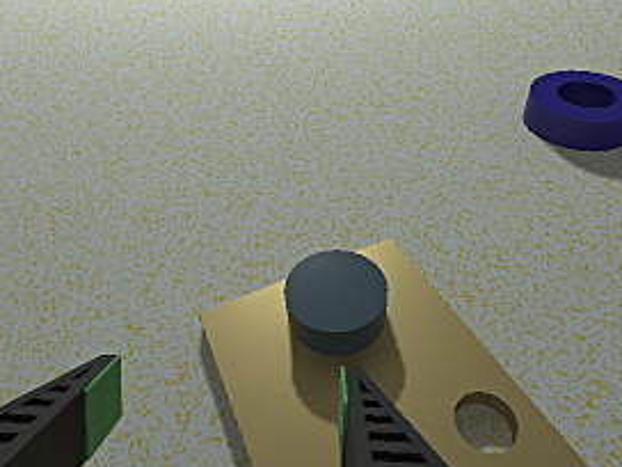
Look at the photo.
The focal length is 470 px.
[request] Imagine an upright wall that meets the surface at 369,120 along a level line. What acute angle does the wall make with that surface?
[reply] around 90 degrees
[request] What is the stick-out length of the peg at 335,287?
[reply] around 0.6 inches
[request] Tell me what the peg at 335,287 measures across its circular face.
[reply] around 1.5 inches
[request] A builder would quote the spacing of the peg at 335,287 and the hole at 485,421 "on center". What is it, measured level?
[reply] around 2.5 inches
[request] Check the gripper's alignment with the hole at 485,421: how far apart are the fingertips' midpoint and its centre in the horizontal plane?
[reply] around 2.9 inches
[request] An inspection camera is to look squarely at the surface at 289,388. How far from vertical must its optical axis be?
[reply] around 0 degrees
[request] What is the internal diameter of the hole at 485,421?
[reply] around 0.8 inches
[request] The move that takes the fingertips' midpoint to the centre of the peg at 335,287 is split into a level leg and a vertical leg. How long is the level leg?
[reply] around 2.5 inches
